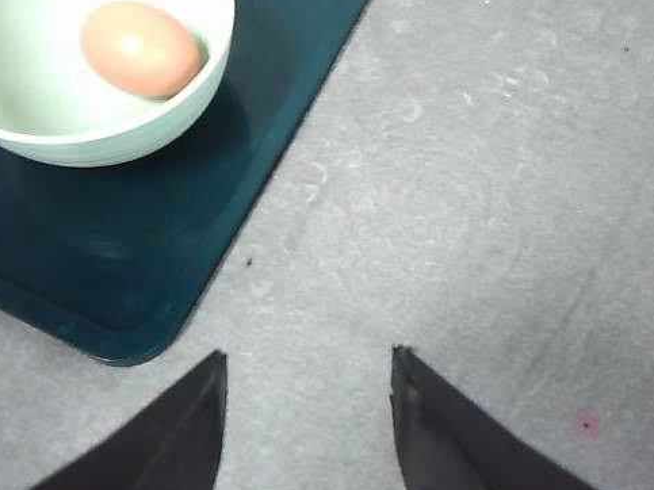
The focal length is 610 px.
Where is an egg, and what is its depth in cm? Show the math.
Pixel: (137, 45)
Opposite edges: (120, 87), (159, 10)
Apparent size = sqrt((159 - 120)^2 + (87 - 10)^2) = 86 px
True size: about 4.1 cm
Distance = focal length * true size / apparent size = 610 * 4.1 / 86 = 29.1 cm
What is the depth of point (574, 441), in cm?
25.2
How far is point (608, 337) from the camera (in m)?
0.270
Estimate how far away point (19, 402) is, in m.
0.253
